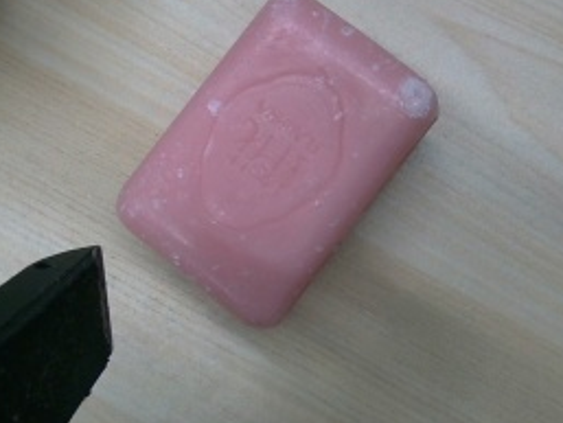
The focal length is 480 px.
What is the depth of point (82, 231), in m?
0.147
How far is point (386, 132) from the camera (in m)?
0.115
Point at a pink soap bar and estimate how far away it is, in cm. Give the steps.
Location: (299, 128)
Edge pixels: (186, 273), (367, 39)
Span in pixels = √((367 − 186)² + (273 − 39)²) = 296 px
Physical span ≈ 7.3 cm
Distance = focal length × physical span / span in pixels = 480 × 7.3 / 296 = 11.8 cm
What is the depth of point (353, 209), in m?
0.117
